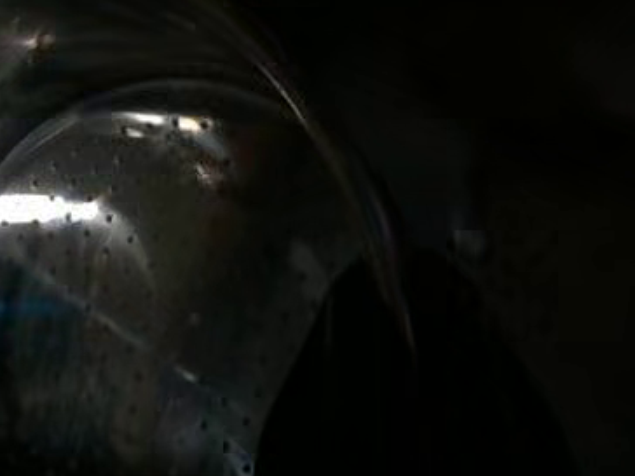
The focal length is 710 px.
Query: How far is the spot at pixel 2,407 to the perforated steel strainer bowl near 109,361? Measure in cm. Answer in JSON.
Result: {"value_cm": 3.4}
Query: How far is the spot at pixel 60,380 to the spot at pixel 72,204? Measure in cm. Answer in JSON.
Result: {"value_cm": 4.2}
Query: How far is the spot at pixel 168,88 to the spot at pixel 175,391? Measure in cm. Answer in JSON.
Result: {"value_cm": 6.6}
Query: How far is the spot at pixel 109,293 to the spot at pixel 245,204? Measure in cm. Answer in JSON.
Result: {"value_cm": 3.9}
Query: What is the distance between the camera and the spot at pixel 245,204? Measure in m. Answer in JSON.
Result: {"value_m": 0.150}
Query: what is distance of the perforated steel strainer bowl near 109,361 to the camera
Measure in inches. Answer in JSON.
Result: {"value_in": 6.5}
